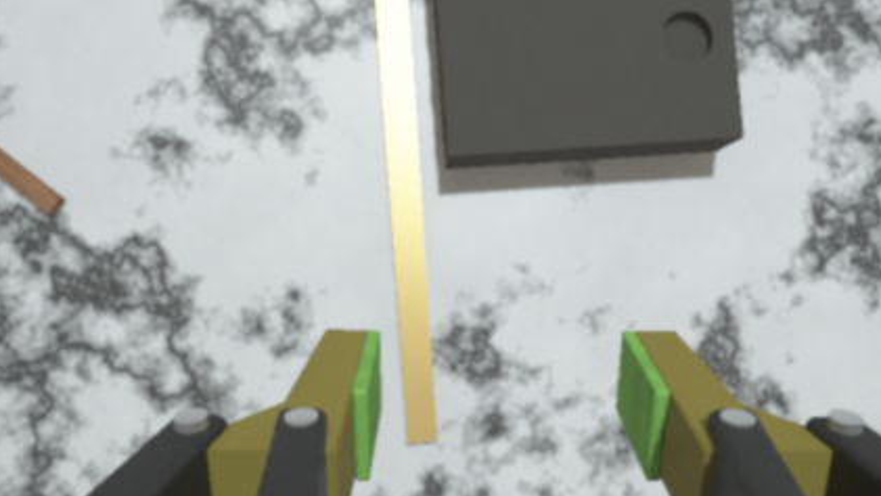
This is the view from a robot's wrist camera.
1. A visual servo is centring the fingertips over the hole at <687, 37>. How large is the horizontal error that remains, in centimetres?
16
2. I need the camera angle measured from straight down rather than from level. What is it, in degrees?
5
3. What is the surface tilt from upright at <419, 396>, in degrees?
90
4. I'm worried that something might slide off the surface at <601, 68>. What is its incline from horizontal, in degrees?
0
